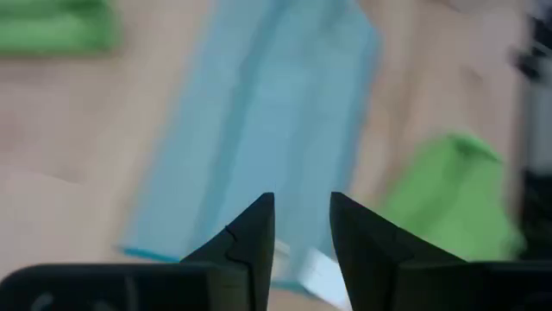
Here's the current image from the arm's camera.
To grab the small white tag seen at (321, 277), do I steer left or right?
right
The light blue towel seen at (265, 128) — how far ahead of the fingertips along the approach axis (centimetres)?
18.3
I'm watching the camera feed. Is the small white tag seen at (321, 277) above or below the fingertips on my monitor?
below
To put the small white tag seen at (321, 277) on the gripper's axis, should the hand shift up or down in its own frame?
down
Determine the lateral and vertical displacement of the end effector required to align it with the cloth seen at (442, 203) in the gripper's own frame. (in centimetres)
right by 16.0; down by 8.8
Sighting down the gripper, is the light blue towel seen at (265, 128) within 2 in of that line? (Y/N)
Y
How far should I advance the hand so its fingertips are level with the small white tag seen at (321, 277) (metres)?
0.116
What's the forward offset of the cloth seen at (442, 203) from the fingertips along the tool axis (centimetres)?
16.0
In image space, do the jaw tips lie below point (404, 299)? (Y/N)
N
